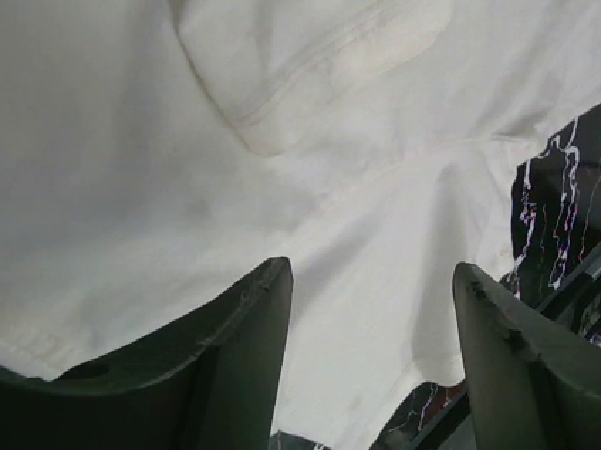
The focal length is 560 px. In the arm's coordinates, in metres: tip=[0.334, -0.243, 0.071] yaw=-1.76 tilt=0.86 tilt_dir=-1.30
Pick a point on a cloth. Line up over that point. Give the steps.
Cloth: at (213, 67)
Spot straight below the gripper: (256, 203)
Error right in the picture ≈ -0.010 m
Error up in the picture ≈ 0.048 m
Picture right, in the arm's axes = (cos(yaw), sin(yaw)) = (cos(-1.76), sin(-1.76)) = (-0.188, -0.982)
Picture up, in the arm's axes = (-sin(yaw), cos(yaw)) = (0.982, -0.188)
Move = error right · picture right + error up · picture up = -0.010 · (-0.188, -0.982) + 0.048 · (0.982, -0.188) = (0.049, 0.001) m
New position = tip + move = (0.334, -0.243) + (0.049, 0.001) = (0.383, -0.242) m
Distance to move = √(0.049² + 0.001²) = 0.049 m
Lined up already (within 0.02 m)? 0.049 ≥ 0.02, so no
